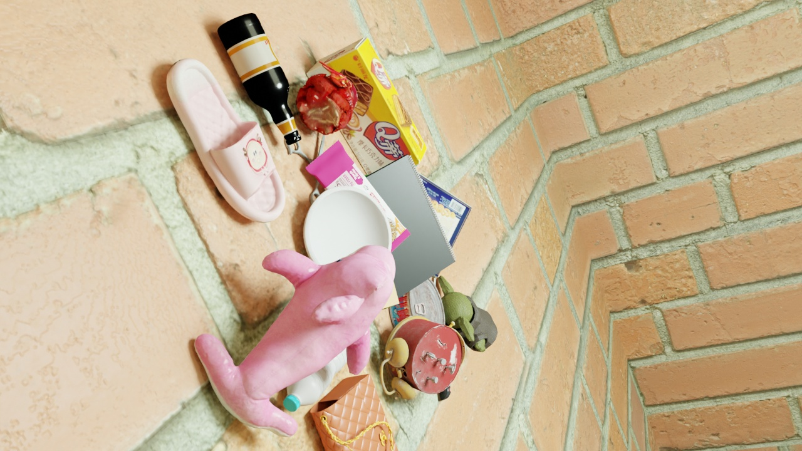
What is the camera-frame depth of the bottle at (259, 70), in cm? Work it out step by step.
Edge pixels: (235, 17), (296, 143)
True size parallel to the image plane ≈ 19.7 cm
Size in pixels = √((296 - 235)² + (143 - 17)²) = 140 px
Focal length ≈ 570 px
Distance from the camera = focal length × true size / size in pixels = 570 × 19.7 / 140 = 80.2 cm
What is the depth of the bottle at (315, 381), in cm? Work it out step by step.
Edge pixels: (282, 404), (346, 363)
True size parallel to the image plane ≈ 9.8 cm
Size in pixels = √((346 - 282)² + (404 - 363)²) = 76 px
Distance from the camera = focal length × true size / size in pixels = 570 × 9.8 / 76 = 73.5 cm
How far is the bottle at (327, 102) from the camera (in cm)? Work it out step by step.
Edge pixels: (340, 73), (311, 130)
True size parallel to the image plane ≈ 10.2 cm
Size in pixels = √((340 - 311)² + (130 - 73)²) = 64 px
Distance from the camera = focal length × true size / size in pixels = 570 × 10.2 / 64 = 90.8 cm
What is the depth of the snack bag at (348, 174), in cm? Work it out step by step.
Edge pixels: (321, 153), (398, 246)
True size parallel to the image plane ≈ 19.1 cm
Size in pixels = √((398 - 321)² + (246 - 153)²) = 121 px
Distance from the camera = focal length × true size / size in pixels = 570 × 19.1 / 121 = 90.0 cm
